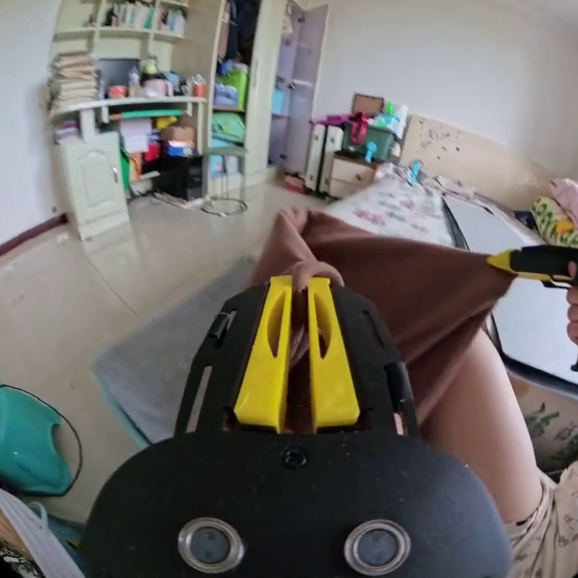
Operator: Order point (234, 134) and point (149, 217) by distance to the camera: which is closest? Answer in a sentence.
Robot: It looks like point (149, 217) is nearer.
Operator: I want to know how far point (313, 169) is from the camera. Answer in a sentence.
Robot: Point (313, 169) sits about 2.55 m away.
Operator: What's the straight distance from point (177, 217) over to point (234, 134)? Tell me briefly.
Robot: Looks like 1.18 m.
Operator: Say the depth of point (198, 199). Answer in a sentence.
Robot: The depth is 2.21 m.
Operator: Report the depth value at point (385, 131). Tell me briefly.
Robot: Estimated at 1.98 m.
